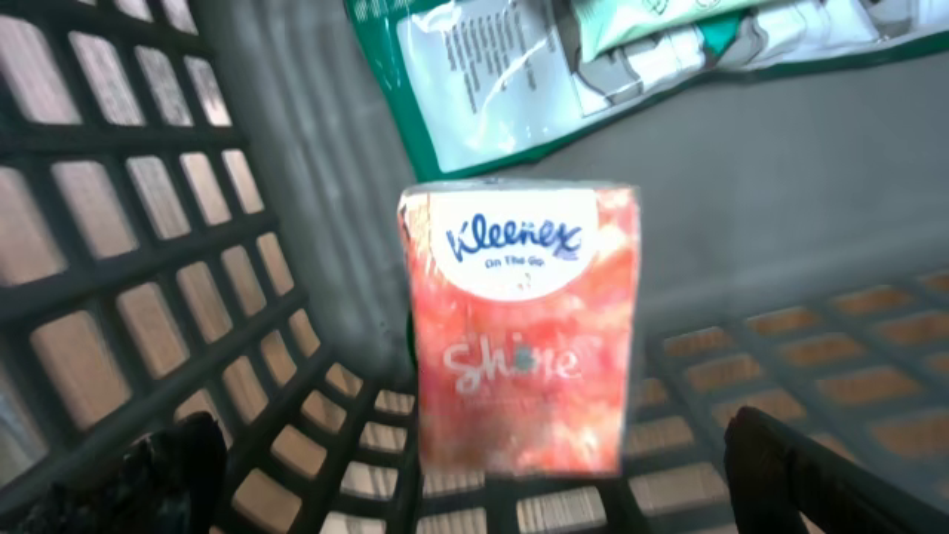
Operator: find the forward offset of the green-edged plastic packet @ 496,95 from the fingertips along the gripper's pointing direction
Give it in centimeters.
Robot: 12.8 centimeters
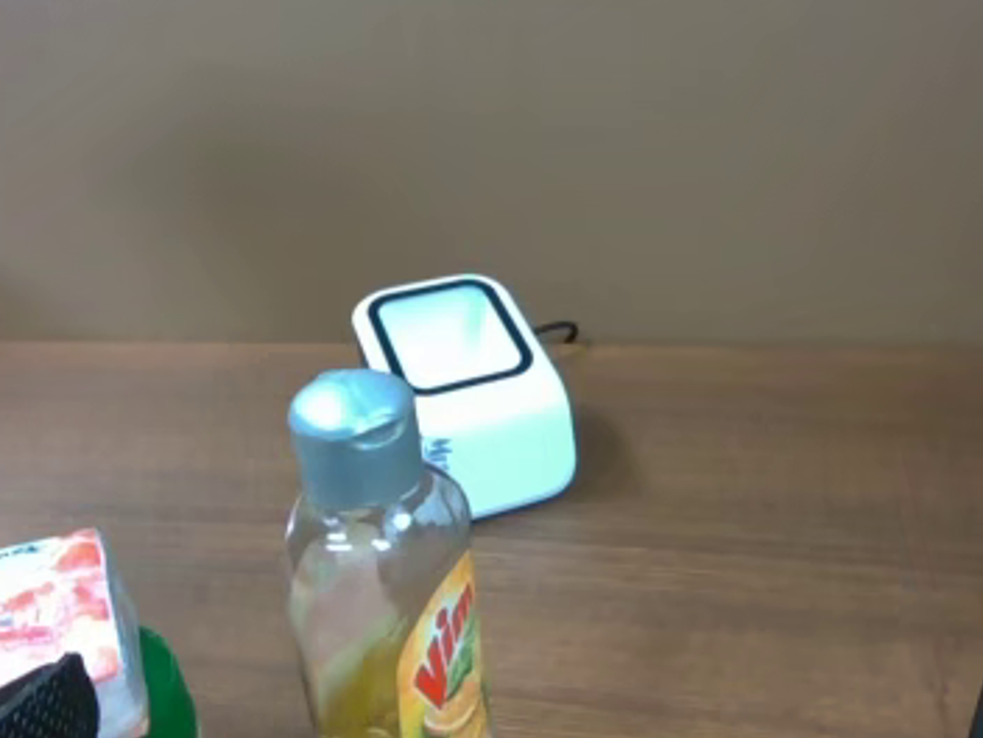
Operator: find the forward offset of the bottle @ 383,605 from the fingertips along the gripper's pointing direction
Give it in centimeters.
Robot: 11.2 centimeters
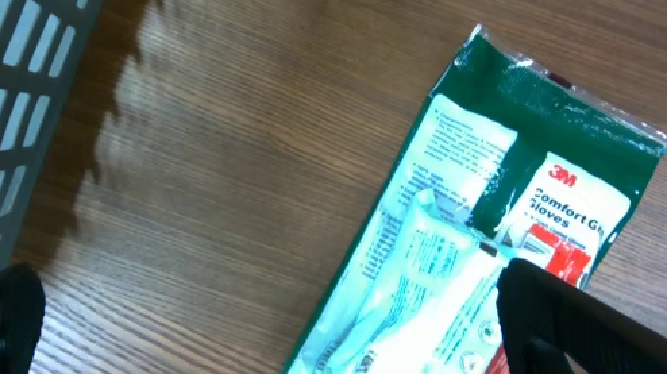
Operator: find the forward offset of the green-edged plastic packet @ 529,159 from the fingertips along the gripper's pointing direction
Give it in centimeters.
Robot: 15.0 centimeters
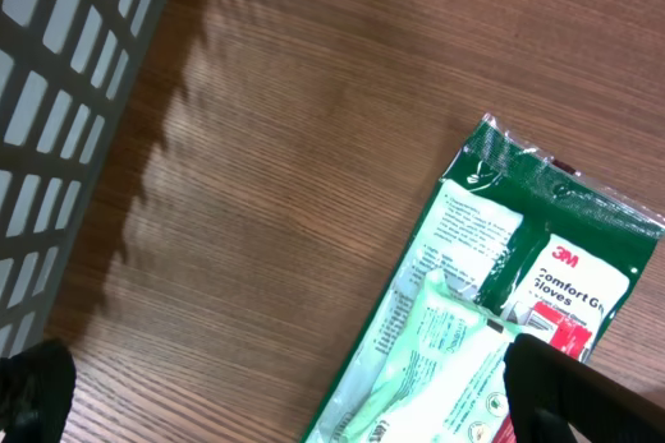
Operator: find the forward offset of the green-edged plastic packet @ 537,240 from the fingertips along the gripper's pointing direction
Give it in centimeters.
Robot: 15.0 centimeters
